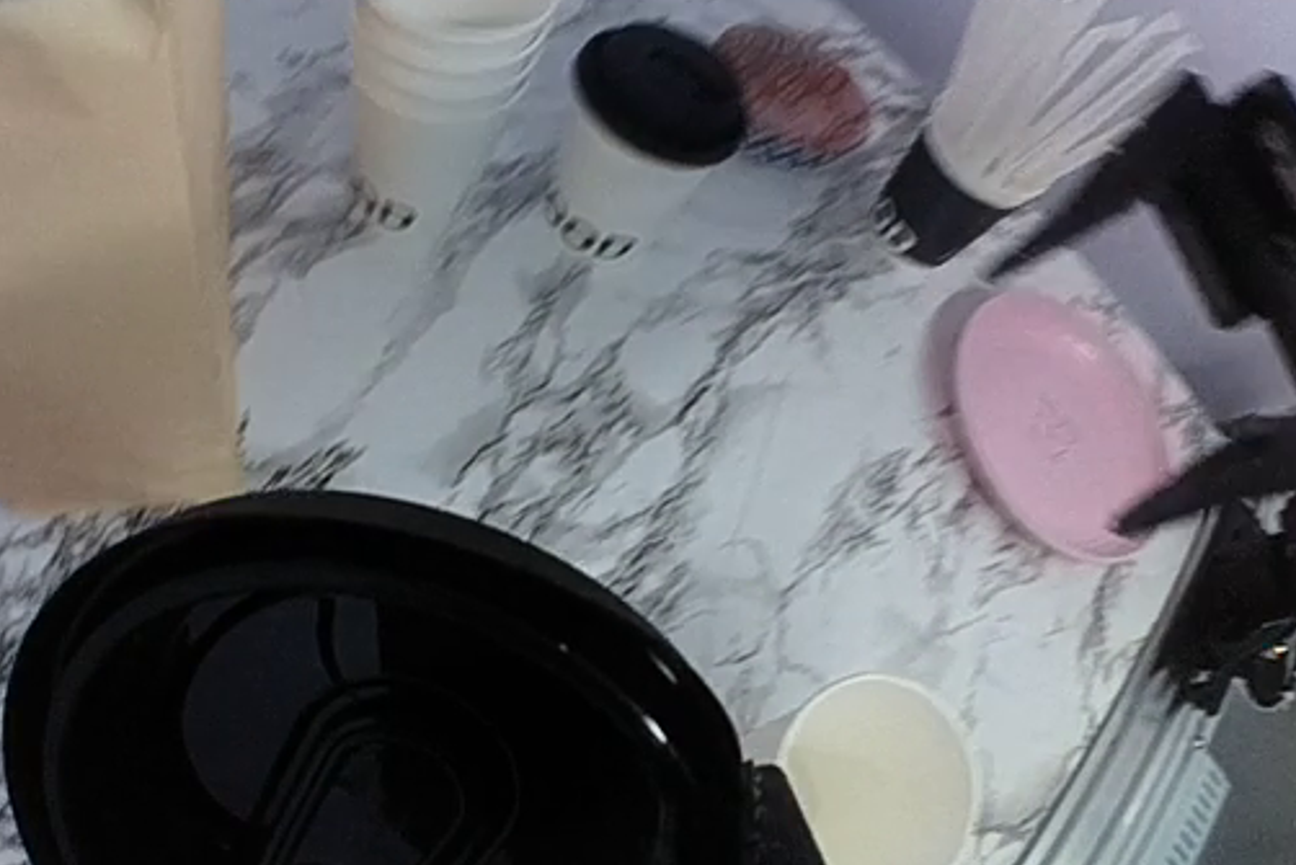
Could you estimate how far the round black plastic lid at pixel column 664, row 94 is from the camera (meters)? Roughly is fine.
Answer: 0.39 m
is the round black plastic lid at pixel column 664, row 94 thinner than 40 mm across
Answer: no
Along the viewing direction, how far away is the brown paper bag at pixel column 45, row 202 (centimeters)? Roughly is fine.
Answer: 16 cm
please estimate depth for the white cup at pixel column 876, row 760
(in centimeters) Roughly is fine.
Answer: 31 cm
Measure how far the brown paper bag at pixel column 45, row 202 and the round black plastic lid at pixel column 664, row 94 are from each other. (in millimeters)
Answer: 281 mm
